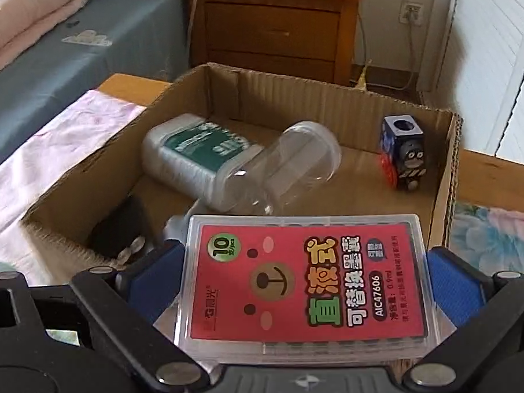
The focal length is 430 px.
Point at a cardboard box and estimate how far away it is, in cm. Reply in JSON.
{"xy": [252, 103], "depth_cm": 42.7}
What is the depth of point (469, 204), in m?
0.380
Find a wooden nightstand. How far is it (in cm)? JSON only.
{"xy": [278, 19], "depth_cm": 114.4}
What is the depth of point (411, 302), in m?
0.126
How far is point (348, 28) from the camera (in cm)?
113.9
